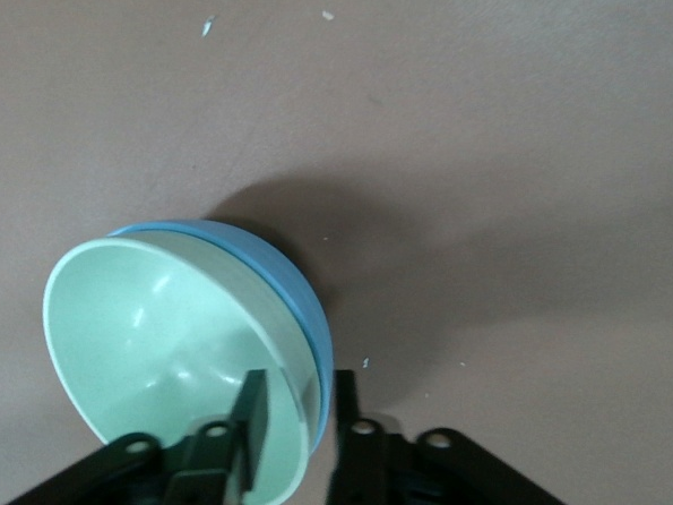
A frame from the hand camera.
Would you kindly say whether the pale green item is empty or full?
It looks empty.
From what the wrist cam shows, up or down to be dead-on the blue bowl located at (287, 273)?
up
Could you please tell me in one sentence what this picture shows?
A pale green bowl sits inside a blue bowl on a plain greyish-brown surface, with the black fingers of a gripper at the bottom edge.
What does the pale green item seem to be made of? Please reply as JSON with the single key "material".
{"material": "plastic"}
